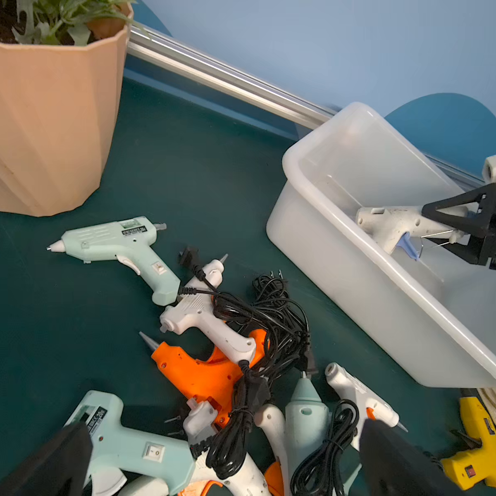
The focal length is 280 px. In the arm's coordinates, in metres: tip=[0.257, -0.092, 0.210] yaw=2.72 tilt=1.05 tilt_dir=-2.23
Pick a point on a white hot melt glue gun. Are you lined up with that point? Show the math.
White hot melt glue gun: at (390, 223)
Where the gripper would land, going straight down: (154, 436)
Error right in the picture: about 0.295 m
Error up in the picture: about 0.246 m
Picture right, in the arm's axes = (cos(yaw), sin(yaw)) = (cos(2.72), sin(2.72)) = (-0.912, 0.409)
Picture up, in the arm's axes = (-sin(yaw), cos(yaw)) = (-0.409, -0.912)
Move = error right * picture right + error up * picture up = 0.295 * (-0.912, 0.409) + 0.246 * (-0.409, -0.912) = (-0.370, -0.104) m
Target = tip + move = (0.257, -0.092) + (-0.370, -0.104) = (-0.113, -0.196) m
Distance to move = sqrt((-0.370)^2 + (-0.104)^2) = 0.384 m
Lined up (within 0.02 m)? 0.384 >= 0.02, so no
